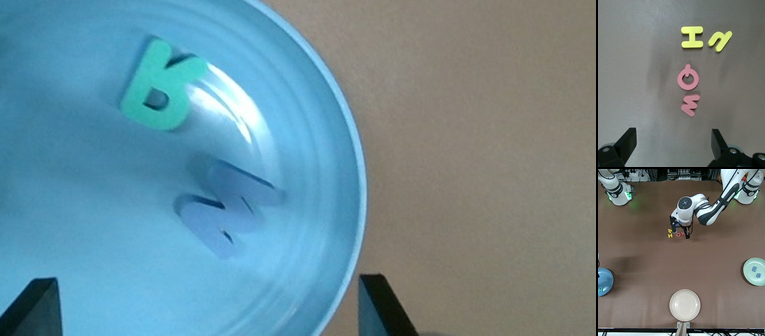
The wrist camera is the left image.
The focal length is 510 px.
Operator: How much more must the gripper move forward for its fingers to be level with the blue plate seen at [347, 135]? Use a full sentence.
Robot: The forward offset of the blue plate seen at [347, 135] from the gripper's fingertips along the tool axis is 4.4 cm.
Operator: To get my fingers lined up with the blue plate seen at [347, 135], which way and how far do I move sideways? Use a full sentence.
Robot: The left-right offset of the blue plate seen at [347, 135] with respect to the end effector is 5.3 cm right.
